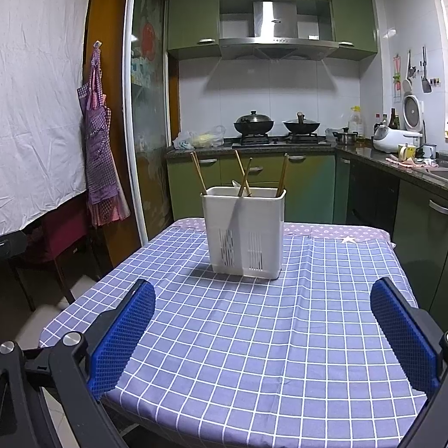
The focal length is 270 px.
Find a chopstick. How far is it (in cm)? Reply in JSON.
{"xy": [279, 192], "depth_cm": 46.2}
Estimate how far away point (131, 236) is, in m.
1.482
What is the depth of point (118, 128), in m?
1.273
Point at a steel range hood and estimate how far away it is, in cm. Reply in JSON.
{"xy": [274, 40], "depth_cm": 172.5}
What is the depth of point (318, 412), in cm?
21.9
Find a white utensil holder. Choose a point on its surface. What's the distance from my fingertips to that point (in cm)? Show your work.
Where the fingertips would meet: at (261, 283), depth ≈ 12.9 cm
White utensil holder: at (243, 227), depth ≈ 45.4 cm
Ahead = object depth − fingertip depth = 45.4 − 12.9 = 32.5 cm
Right of the fingertips ≈ -2.8 cm
Down from the fingertips ≈ -0.7 cm
Total distance = √(ahead² + right² + down²) = √(32.5² + (-2.8)² + (-0.7)²) = 32.6 cm
